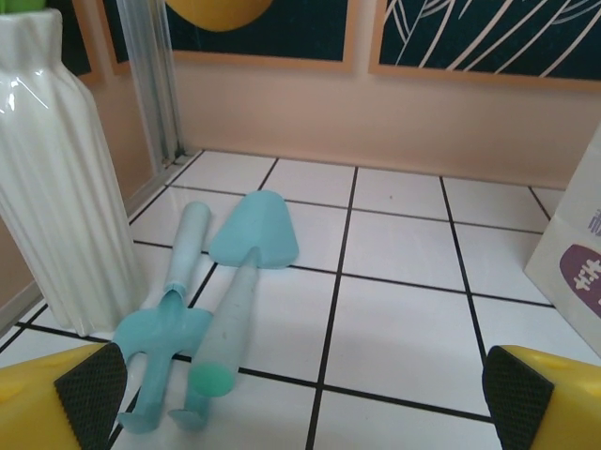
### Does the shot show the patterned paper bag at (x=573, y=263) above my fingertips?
Yes.

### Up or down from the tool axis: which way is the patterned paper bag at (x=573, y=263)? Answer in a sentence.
The gripper should go down.

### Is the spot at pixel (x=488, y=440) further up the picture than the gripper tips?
No.

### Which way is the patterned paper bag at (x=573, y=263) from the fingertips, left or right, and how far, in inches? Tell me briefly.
Roughly 7.5 inches right for the patterned paper bag.

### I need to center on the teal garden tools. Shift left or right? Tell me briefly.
left

